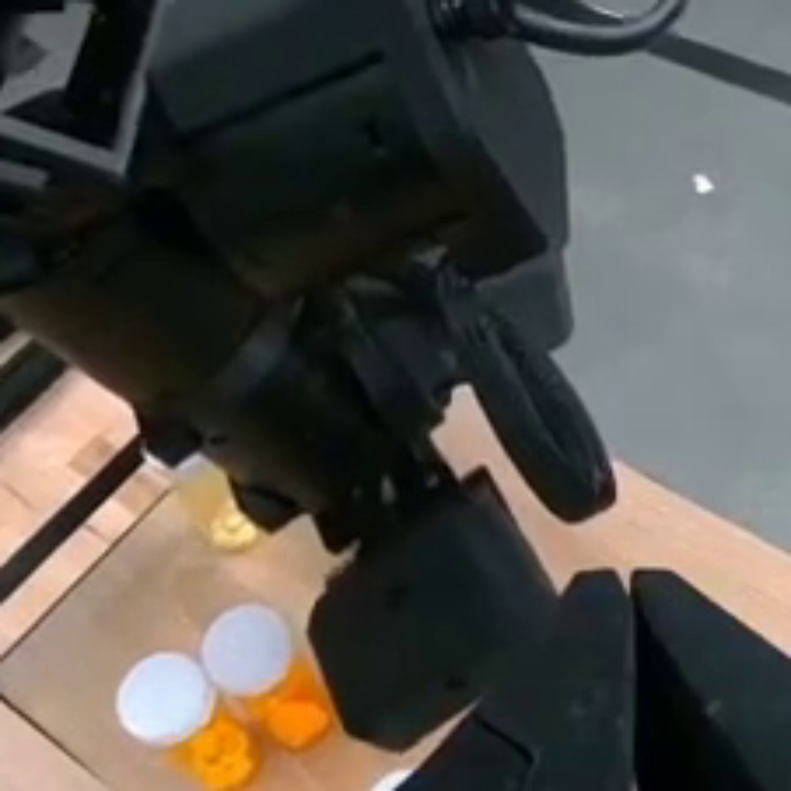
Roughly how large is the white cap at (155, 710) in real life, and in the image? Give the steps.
Actual span ≈ 2.6 cm
Edge pixels: (132, 734), (198, 667)
Span in the image = √((198 − 132)² + (734 − 667)²) = 94 px
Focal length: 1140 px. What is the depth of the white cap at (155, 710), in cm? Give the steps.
Distance = focal length × actual span ÷ span in the image = 1140 × 2.6 ÷ 94 = 31.5 cm
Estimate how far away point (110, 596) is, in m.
0.42
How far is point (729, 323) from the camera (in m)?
1.73
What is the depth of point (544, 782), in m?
0.07
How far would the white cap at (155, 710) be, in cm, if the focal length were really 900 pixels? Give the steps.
Distance = focal length × actual span ÷ span in the image = 900 × 2.6 ÷ 94 = 24.9 cm
